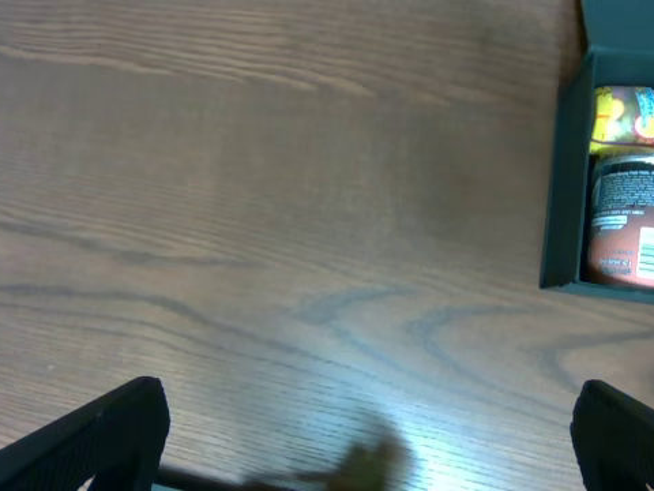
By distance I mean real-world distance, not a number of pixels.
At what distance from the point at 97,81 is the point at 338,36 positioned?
0.878ft

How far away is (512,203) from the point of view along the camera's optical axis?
391 millimetres

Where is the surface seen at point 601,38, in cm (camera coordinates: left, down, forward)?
(-21.6, -16.3, 32.8)

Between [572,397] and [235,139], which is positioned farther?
[235,139]

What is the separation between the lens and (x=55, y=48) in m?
0.518

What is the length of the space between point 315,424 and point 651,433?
1.191 feet

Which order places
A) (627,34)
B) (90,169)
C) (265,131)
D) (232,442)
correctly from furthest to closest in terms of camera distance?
(90,169) → (265,131) → (232,442) → (627,34)

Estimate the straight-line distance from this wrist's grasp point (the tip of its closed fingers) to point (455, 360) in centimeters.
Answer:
31.3

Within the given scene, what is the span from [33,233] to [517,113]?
1.658 feet

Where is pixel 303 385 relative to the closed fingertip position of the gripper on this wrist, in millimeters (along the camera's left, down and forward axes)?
(28, 93, 311)

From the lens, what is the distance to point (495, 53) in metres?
0.415

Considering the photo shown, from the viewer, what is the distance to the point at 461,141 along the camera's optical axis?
0.409m

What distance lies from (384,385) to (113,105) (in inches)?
15.88

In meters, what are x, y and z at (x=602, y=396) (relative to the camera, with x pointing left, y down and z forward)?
(-0.053, 0.029, 0.080)

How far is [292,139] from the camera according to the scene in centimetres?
44.4

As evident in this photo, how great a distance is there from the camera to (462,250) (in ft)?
1.293

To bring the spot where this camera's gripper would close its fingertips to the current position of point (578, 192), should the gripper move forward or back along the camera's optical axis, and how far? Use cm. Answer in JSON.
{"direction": "forward", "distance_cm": 21.4}

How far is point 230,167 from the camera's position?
1.487 ft

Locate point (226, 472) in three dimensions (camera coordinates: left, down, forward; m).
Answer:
(0.090, 0.206, 0.408)

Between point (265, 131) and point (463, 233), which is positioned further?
point (265, 131)

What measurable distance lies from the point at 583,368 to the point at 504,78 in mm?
275

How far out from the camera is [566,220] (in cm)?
33.0

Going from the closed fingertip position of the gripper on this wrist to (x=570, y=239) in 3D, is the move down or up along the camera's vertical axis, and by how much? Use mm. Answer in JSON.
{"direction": "up", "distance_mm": 38}

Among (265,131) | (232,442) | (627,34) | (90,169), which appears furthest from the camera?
(90,169)

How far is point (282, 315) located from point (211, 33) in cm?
30.8

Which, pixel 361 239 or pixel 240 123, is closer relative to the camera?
pixel 361 239

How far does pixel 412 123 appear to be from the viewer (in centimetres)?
42.1
